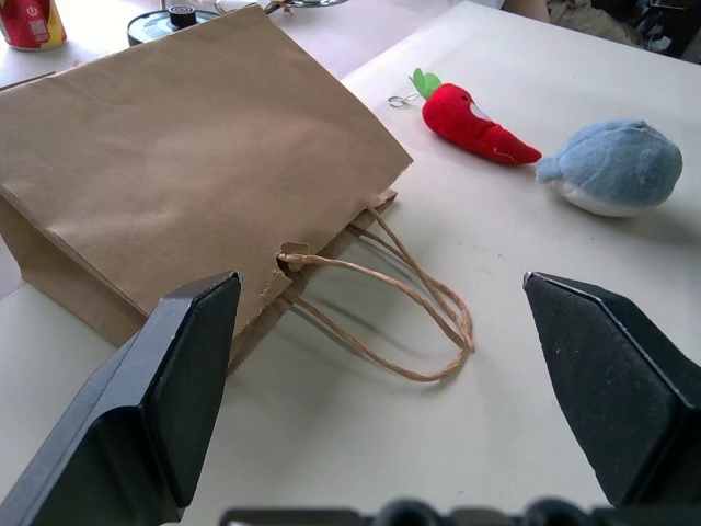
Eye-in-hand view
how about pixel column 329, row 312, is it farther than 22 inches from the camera no
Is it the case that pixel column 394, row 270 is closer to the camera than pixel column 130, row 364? no
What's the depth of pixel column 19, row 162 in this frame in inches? 7.0 inches
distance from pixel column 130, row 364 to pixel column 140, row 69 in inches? 8.5 inches
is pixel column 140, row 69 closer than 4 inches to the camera no
